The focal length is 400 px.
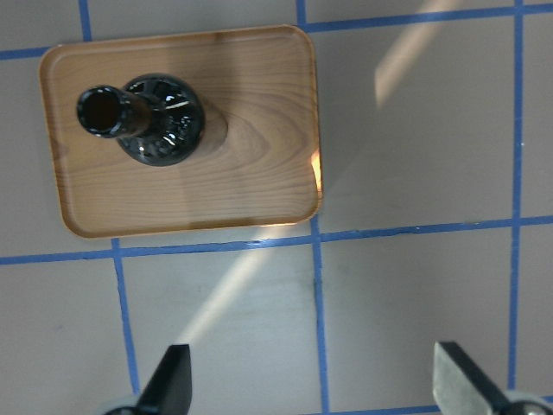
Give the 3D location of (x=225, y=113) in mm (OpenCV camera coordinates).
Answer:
(-62, -107, 459)

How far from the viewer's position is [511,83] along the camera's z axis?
456mm

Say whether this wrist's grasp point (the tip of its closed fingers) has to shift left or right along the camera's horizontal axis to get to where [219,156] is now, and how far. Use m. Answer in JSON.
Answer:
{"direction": "left", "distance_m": 0.083}

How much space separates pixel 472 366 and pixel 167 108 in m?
0.25

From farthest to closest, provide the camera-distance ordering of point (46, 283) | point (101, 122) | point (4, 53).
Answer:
1. point (46, 283)
2. point (4, 53)
3. point (101, 122)

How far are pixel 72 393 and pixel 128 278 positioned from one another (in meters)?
0.18

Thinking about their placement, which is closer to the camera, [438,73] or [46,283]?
[438,73]

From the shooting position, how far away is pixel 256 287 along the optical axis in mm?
494

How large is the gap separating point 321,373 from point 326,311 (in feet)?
0.28

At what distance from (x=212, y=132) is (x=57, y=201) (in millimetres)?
207

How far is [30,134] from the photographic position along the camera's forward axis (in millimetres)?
467

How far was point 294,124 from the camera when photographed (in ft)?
1.51

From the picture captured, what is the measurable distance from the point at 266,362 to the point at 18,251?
1.106ft

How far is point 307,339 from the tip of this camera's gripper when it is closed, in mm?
362

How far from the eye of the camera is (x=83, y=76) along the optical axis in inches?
17.89

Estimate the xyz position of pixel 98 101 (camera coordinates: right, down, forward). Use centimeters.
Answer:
(-9.8, -5.7, 21.5)

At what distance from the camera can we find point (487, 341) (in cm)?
50.5

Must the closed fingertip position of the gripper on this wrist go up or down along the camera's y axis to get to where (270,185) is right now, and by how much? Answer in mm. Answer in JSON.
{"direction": "up", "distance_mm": 84}

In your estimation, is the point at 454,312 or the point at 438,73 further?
the point at 454,312

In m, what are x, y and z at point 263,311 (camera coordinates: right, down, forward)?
(-0.022, 0.131, 0.499)

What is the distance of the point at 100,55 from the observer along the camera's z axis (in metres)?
0.45

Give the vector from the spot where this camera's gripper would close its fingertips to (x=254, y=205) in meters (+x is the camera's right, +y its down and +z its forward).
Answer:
(-0.043, -0.060, 0.313)

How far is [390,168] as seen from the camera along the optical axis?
0.47m

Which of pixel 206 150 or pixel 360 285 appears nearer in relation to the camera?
pixel 206 150

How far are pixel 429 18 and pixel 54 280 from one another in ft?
1.78

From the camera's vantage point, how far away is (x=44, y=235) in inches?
19.12

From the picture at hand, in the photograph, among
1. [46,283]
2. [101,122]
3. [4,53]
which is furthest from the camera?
[46,283]
